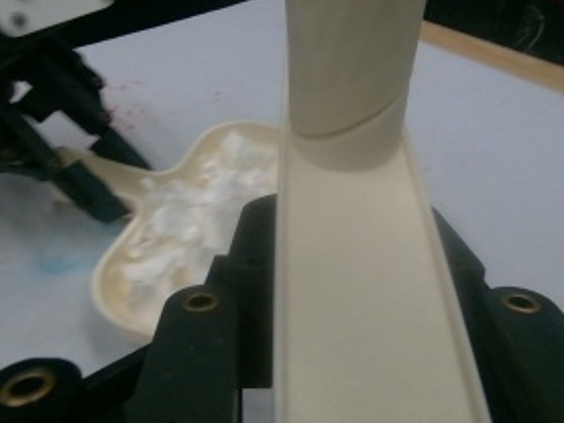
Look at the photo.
The distance from the camera to pixel 237,17 minus the distance to pixel 349,375 comes out to 47.4 cm.
The distance from the camera to pixel 194,175 minus the distance to pixel 400,200 comes out to 18.6 cm.
The distance from the camera to pixel 139,88 minus the distance to pixel 84,220 comes out to 12.8 cm.
The photo places pixel 19,312 at a depth of 22.9 cm.
